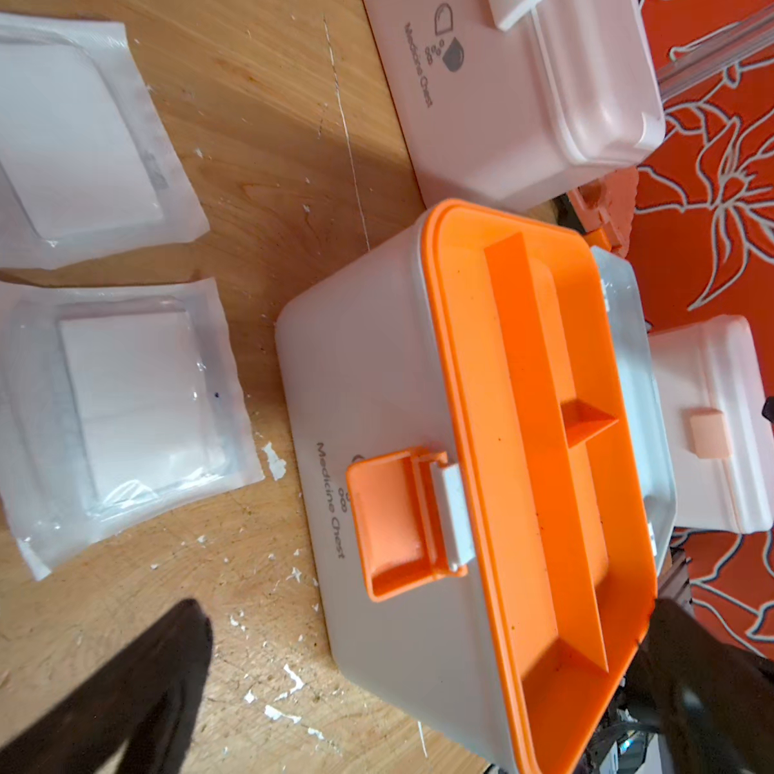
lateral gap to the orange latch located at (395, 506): left 13 millimetres
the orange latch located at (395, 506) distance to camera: 160 millimetres
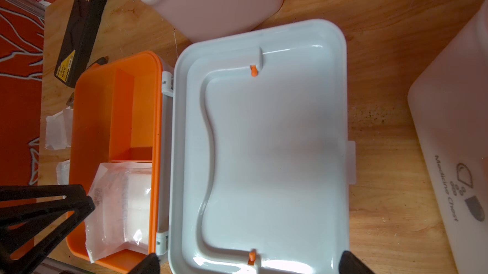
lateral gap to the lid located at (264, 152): right 12 millimetres
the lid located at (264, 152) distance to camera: 181 millimetres
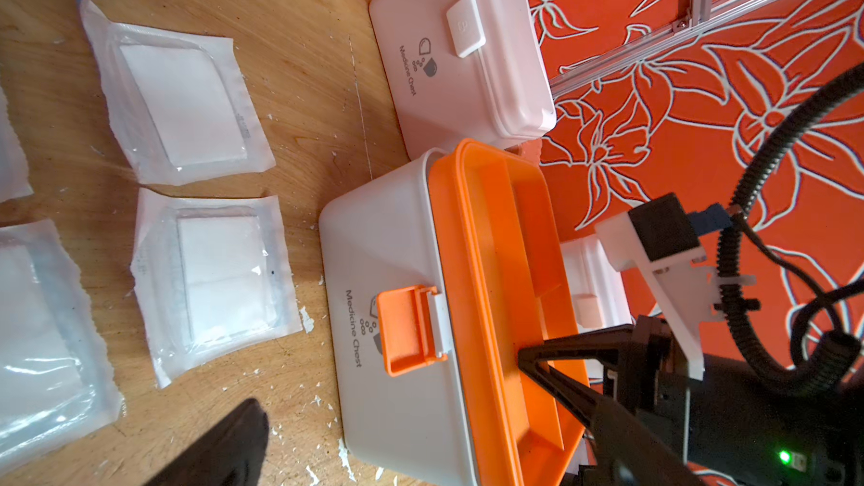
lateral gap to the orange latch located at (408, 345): left 13 millimetres
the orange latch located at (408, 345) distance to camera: 188 millimetres
